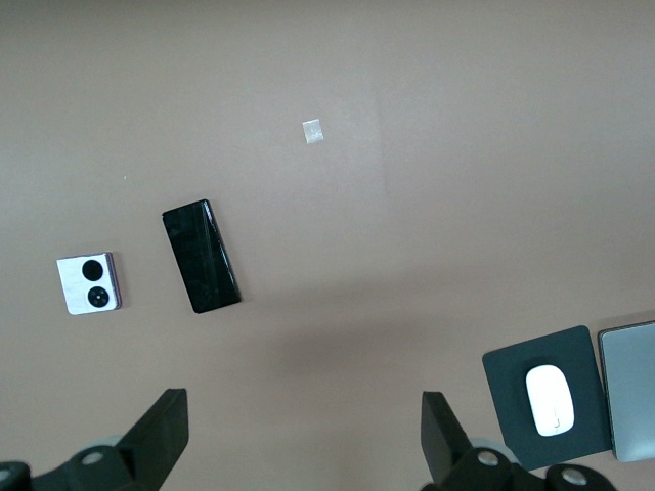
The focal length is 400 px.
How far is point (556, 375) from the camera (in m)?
0.574
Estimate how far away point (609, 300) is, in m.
0.575
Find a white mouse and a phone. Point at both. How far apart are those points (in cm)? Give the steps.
White mouse: at (551, 403), depth ≈ 57.6 cm
Phone: at (191, 229), depth ≈ 56.8 cm
Offset in the image plane ≈ 58.0 cm
Depth offset = 57.6 - 56.8 = 0.8 cm
Distance = sqrt(offset in the image plane^2 + depth offset^2) = sqrt(58.0^2 + 0.8^2) = 58.0 cm
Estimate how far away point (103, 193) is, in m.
0.572
